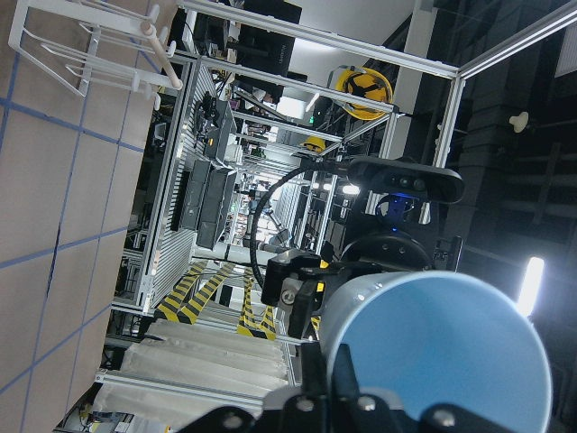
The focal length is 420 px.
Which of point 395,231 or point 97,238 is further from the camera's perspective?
point 97,238

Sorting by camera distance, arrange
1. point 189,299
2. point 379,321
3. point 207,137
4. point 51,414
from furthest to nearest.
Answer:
1. point 189,299
2. point 207,137
3. point 51,414
4. point 379,321

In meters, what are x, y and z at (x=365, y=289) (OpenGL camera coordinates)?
(0.029, -0.027, -0.161)

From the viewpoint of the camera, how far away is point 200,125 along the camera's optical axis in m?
2.01

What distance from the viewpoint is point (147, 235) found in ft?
5.93

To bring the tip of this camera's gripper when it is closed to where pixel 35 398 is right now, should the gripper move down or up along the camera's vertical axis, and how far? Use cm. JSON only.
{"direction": "down", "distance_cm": 32.3}

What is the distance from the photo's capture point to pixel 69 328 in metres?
0.99

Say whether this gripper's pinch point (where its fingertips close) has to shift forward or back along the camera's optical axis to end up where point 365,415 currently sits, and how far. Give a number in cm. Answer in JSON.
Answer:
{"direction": "back", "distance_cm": 5.2}

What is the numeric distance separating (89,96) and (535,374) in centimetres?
87.5

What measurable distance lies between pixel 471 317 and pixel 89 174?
89.7 centimetres

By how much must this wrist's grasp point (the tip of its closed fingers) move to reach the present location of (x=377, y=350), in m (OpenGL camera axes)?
(0.030, -0.008, -0.046)

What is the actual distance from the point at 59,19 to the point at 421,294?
0.71 metres

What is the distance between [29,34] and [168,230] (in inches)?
55.72

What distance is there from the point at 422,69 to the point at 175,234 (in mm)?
1399

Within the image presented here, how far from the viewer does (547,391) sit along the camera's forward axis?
0.516ft

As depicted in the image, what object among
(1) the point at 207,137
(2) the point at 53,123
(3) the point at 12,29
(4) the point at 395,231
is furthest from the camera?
(1) the point at 207,137

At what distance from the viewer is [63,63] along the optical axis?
2.263ft

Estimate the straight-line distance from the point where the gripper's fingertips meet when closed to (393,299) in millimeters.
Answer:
59

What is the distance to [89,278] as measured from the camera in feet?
3.44

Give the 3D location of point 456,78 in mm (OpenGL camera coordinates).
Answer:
(510, 432, -1289)

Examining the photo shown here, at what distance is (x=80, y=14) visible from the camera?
54.8cm

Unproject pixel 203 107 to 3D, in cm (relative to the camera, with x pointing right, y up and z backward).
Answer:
(-42.1, 53.0, -200.7)

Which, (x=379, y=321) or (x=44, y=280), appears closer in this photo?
(x=379, y=321)

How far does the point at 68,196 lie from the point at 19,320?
0.800ft

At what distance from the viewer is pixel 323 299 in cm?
24.5

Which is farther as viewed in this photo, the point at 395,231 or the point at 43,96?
the point at 43,96

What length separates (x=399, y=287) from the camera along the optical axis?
0.20 metres
